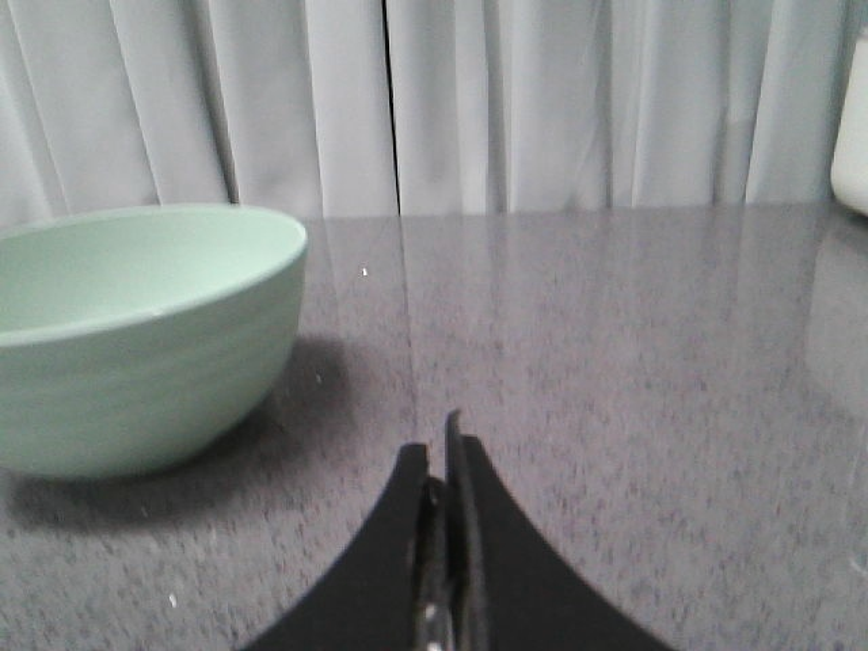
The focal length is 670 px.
### How far from the tips of my gripper is the bowl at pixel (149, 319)?
(A) 664 mm
(B) 337 mm
(C) 171 mm
(C)

